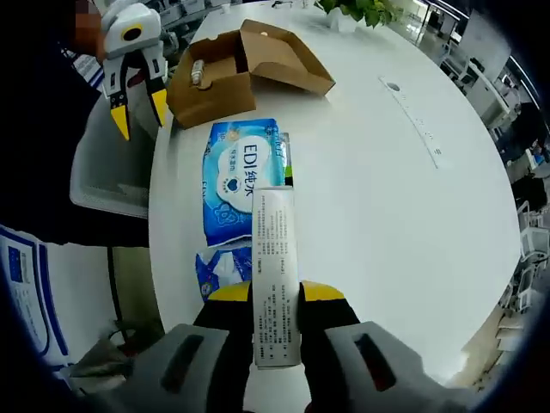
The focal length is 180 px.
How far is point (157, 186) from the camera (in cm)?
28.3
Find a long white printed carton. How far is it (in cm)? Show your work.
Position in the image: (277, 275)
Edge pixels: (251, 277), (297, 277)
Span in pixels = 297 - 251 = 46 px
True span ≈ 2.6 cm
Depth = focal length · true span / span in pixels = 180 · 2.6 / 46 = 10.2 cm
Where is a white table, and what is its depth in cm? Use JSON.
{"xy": [387, 198], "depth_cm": 24.9}
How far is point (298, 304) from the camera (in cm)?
9.1
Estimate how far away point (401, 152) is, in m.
0.272
